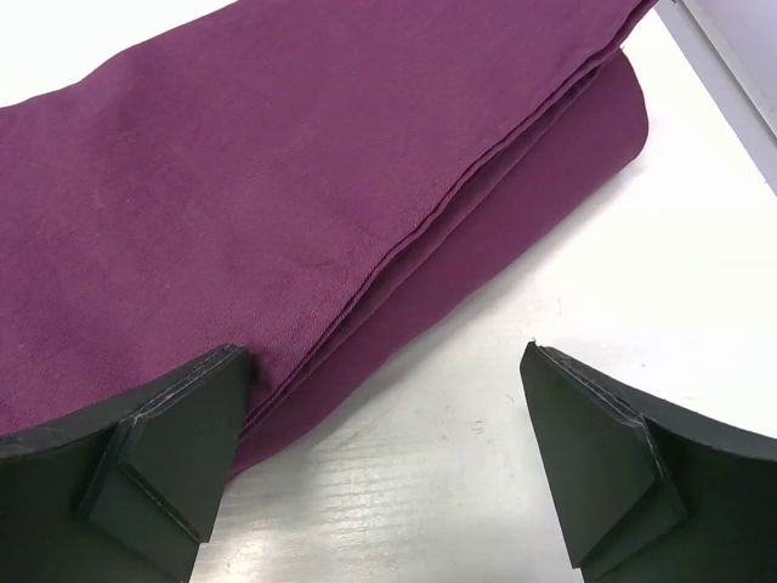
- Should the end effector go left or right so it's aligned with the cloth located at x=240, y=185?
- Left.
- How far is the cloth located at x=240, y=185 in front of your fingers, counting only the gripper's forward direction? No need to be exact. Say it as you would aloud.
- Sixty-nine millimetres.
